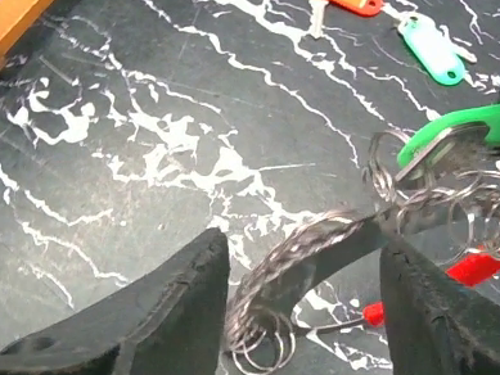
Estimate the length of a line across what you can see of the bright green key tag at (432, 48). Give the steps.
Real span ≈ 5.5 cm
Edges: (407, 16), (459, 82)
Span in the image = √((459 − 407)² + (82 − 16)²) = 84 px
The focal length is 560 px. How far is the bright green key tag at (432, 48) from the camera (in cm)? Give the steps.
Distance from the camera = focal length × real span / span in the image = 560 × 5.5 / 84 = 36.7 cm
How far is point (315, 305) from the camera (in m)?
0.267
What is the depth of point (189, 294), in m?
0.102
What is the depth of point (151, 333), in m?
0.080
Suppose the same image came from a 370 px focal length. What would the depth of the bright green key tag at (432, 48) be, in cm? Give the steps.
Distance from the camera = focal length × real span / span in the image = 370 × 5.5 / 84 = 24.2 cm
